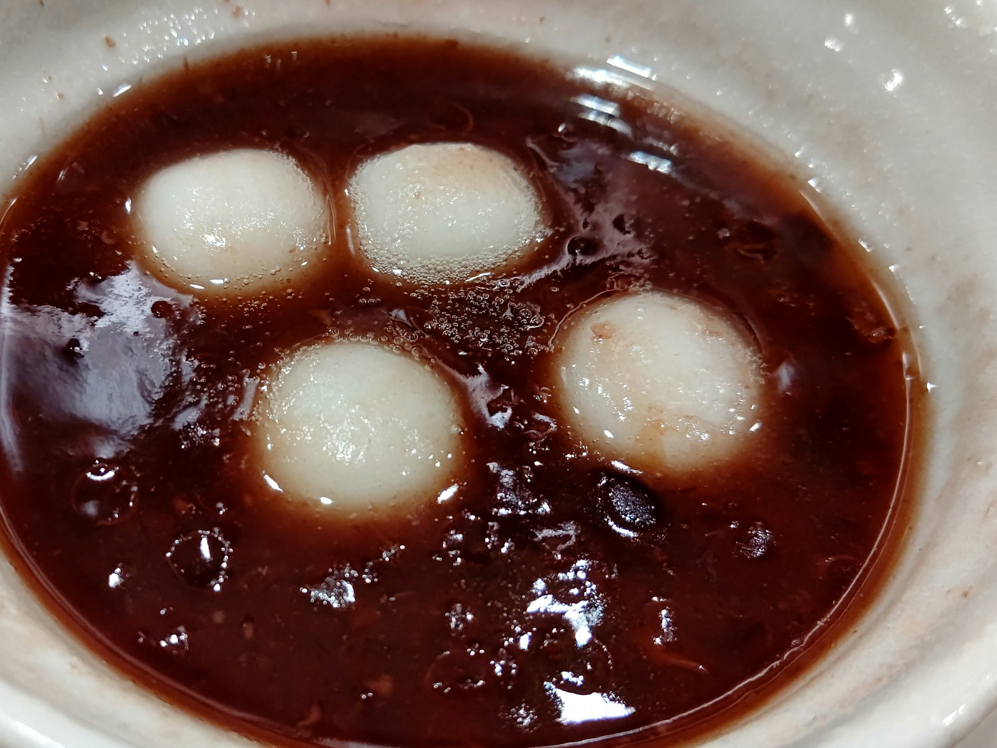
Depth of the spot at 119,59 from the viewer? It's about 173mm away.
Distance between the white rice ball at 358,428 and the spot at 251,39 please Around 63mm, point to point.
Depth of the white rice ball at 358,428 from the viewer? The white rice ball at 358,428 sits about 143mm away.
